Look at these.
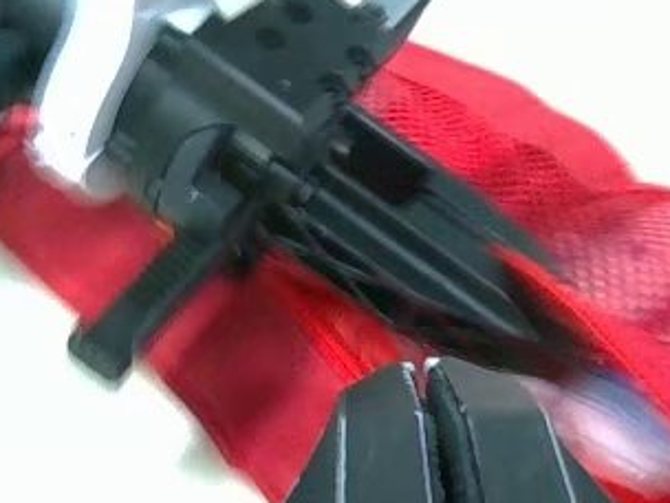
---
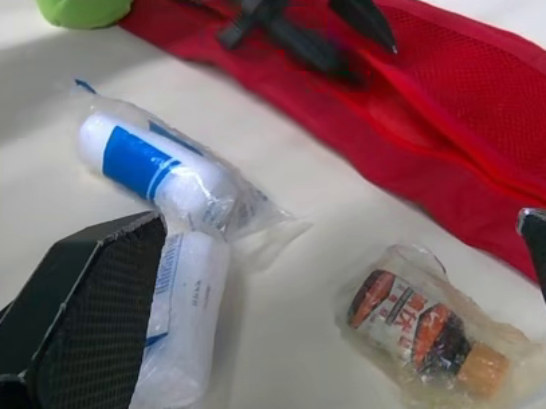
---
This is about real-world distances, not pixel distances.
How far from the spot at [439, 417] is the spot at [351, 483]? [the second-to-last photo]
1.5cm or so.
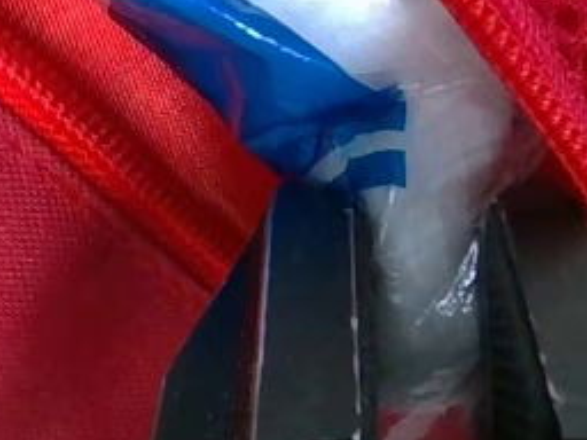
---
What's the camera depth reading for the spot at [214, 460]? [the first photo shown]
The camera is 20.4cm from the spot at [214, 460].
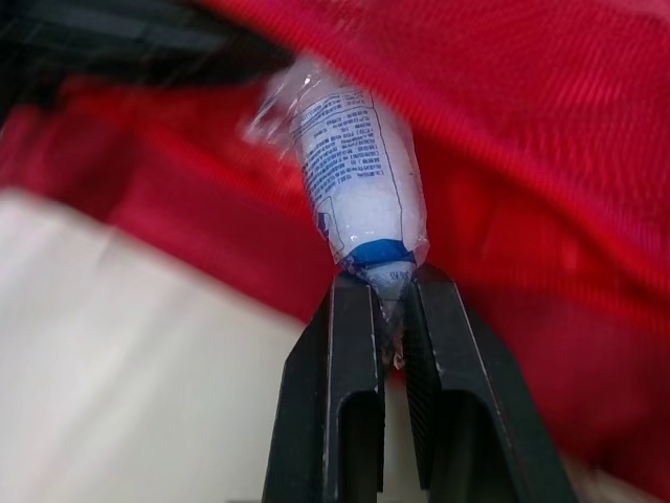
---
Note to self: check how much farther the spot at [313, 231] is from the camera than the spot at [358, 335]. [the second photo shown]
I'd say 4.2cm.
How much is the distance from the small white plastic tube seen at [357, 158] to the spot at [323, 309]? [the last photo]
Roughly 3.6cm.
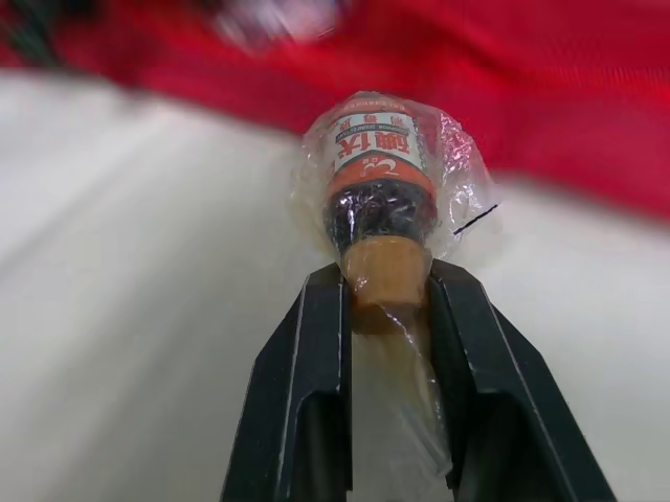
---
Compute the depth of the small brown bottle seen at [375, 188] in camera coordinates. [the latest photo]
The depth is 9.2cm.
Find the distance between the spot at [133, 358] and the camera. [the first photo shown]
16.8cm, roughly.
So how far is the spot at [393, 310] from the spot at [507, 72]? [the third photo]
Straight line: 2.2cm.
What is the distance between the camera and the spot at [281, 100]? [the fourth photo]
Around 10.6cm.
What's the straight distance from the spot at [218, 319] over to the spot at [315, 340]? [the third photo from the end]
Best guess: 0.9cm.
